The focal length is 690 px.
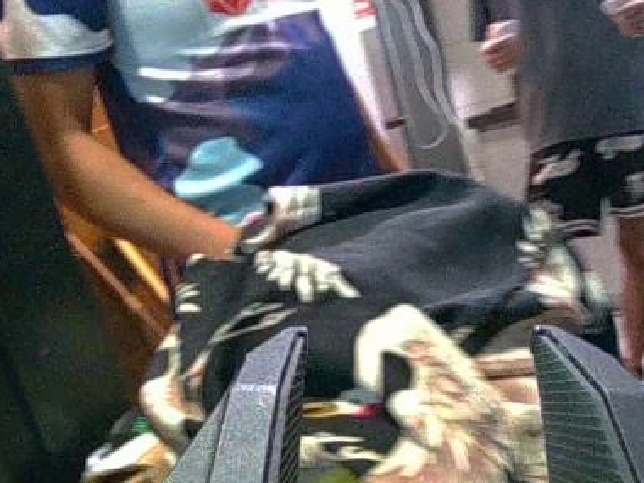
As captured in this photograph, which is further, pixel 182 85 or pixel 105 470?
pixel 182 85

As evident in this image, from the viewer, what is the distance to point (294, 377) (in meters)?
0.097

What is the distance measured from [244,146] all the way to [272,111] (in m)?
0.053

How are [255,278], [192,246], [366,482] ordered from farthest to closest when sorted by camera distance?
[192,246], [255,278], [366,482]

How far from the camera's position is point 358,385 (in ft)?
1.081

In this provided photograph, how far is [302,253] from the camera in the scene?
39.5 centimetres

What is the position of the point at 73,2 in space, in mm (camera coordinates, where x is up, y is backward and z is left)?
(243, -709, 251)

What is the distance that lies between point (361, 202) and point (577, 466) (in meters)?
0.345

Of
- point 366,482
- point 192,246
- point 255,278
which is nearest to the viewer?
point 366,482

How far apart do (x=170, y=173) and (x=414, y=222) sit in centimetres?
43.7

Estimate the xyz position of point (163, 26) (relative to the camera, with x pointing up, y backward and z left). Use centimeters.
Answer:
(23.0, -74.5, 16.9)

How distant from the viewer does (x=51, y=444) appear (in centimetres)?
53.7

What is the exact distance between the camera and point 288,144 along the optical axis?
79.9 cm

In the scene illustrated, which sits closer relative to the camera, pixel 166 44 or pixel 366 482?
pixel 366 482

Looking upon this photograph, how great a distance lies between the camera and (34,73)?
709 millimetres

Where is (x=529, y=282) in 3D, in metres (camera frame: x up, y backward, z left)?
(-0.023, -0.380, -0.117)

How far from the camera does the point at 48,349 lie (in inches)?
21.89

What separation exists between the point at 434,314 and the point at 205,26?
0.520 metres

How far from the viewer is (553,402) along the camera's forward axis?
10.2cm

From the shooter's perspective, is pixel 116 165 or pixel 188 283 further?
pixel 116 165

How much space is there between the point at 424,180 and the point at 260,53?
40.3 centimetres

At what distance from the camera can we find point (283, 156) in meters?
0.797

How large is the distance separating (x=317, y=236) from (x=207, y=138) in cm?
40.0
